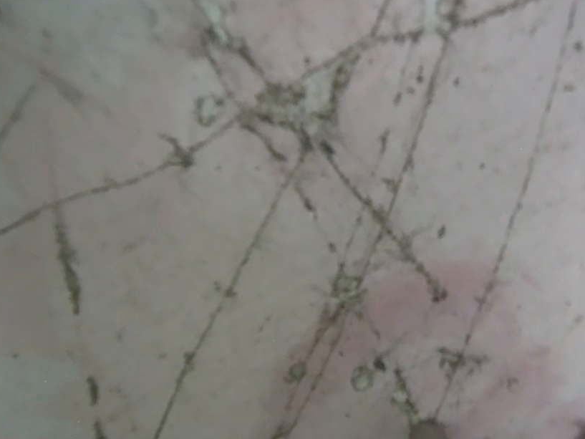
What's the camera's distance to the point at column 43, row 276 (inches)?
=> 3.8
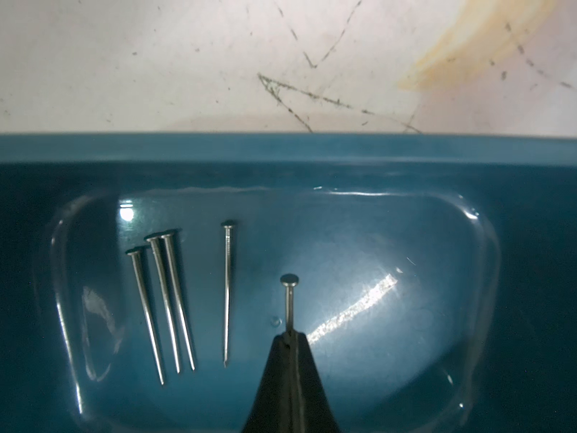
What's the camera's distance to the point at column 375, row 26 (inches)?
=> 4.1
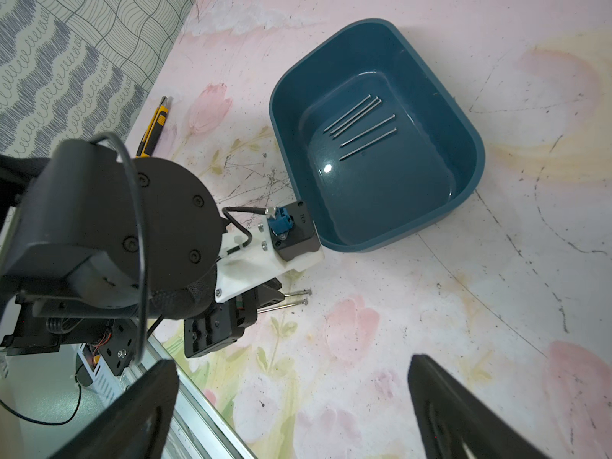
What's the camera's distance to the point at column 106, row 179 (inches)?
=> 4.0
